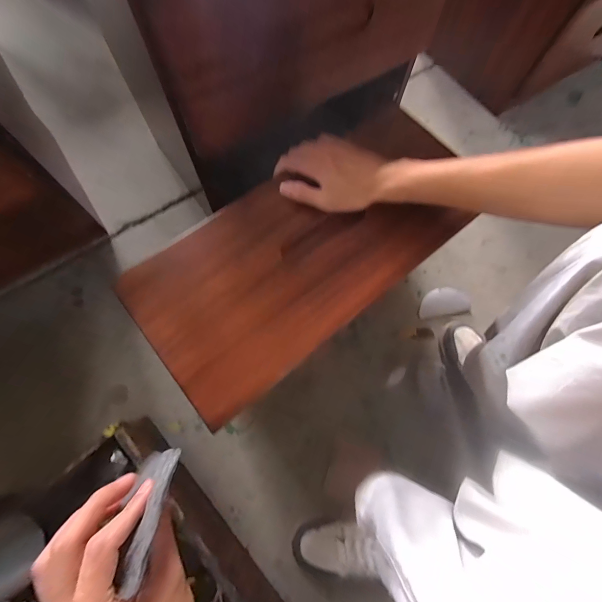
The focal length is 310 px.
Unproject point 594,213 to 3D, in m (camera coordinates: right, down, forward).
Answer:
(0.276, -0.082, 0.291)

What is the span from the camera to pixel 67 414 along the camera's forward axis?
559 millimetres

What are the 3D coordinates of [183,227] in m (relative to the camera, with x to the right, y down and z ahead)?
(-0.292, -0.183, 0.772)

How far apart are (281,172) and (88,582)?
40.9cm

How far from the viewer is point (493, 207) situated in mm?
333

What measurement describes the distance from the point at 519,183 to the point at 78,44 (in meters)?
1.290

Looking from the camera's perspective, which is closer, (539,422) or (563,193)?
(539,422)

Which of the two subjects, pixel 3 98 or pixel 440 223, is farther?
pixel 3 98

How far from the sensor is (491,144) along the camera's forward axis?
2.924ft

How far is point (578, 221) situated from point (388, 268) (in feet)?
0.601

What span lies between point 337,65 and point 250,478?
28.66 inches

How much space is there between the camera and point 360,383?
2.062 feet

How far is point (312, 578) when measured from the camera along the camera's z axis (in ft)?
1.680

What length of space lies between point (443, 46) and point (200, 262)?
1.226 m

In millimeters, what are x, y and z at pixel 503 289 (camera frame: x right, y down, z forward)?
(454, -25, 696)

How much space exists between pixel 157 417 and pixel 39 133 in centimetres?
75.2

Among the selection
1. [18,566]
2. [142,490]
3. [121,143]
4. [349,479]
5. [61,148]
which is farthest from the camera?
[121,143]

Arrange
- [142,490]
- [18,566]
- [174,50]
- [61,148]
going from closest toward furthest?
[142,490] → [174,50] → [18,566] → [61,148]

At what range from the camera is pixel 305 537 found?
1.655 ft

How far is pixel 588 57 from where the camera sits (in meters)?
0.978

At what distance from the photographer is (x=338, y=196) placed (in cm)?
37.1

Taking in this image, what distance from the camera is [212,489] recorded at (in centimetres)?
56.3

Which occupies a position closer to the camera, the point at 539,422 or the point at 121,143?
the point at 539,422
